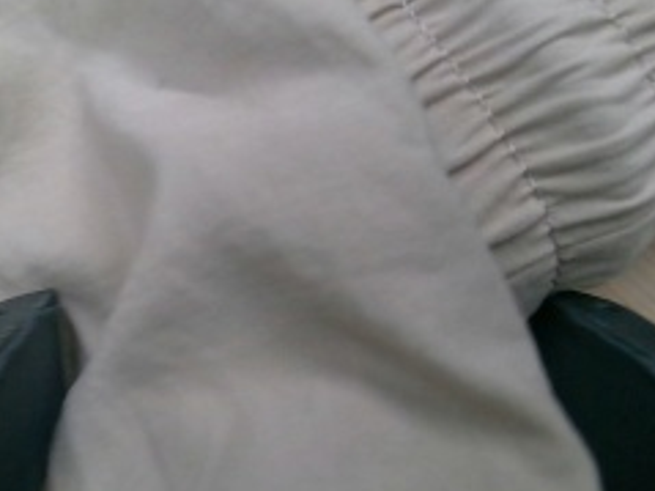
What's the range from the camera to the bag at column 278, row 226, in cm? 8.4 cm.
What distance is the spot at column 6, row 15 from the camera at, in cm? Roughly 14.2 cm from the viewpoint.
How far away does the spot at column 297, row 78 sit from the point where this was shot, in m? The spot at column 297, row 78 sits about 0.094 m away.
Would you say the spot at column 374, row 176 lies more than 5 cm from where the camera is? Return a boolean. true
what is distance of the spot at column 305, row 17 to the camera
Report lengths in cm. 9.2 cm from the camera.
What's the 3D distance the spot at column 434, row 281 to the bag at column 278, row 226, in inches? Somewhere around 0.9 in.
